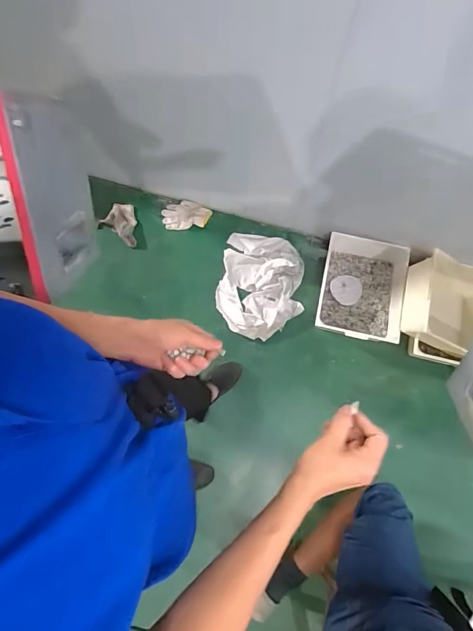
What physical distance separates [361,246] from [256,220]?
40.2 centimetres

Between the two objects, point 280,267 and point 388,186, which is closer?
point 388,186

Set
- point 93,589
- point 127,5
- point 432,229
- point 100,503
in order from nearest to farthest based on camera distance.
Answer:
point 93,589, point 100,503, point 127,5, point 432,229

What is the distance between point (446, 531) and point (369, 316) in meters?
0.720

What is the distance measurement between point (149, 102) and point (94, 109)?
21.5cm

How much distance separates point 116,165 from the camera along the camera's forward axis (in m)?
1.461

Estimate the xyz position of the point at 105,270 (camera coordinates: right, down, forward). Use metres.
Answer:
(-0.488, -0.169, 1.491)

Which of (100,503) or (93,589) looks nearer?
(93,589)

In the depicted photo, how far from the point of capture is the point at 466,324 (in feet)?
4.674

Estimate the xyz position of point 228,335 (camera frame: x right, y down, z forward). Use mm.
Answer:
(-27, 71, 1415)

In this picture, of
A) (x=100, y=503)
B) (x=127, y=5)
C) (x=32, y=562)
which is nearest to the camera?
(x=32, y=562)

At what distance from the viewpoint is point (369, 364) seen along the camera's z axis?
4.614 feet

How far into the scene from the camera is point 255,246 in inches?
59.29

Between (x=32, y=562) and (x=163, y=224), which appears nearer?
(x=32, y=562)

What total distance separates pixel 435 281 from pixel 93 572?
1.354 metres

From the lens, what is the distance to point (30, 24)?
1015mm

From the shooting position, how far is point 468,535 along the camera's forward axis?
1.258m

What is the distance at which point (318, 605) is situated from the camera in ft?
3.900

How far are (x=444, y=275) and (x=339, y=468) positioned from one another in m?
1.103

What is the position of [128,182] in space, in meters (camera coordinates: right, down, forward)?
(-0.413, -0.510, 1.535)

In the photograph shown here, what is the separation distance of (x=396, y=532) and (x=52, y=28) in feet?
4.919

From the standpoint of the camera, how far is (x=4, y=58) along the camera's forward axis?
1.123 meters

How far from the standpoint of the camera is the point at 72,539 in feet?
0.747
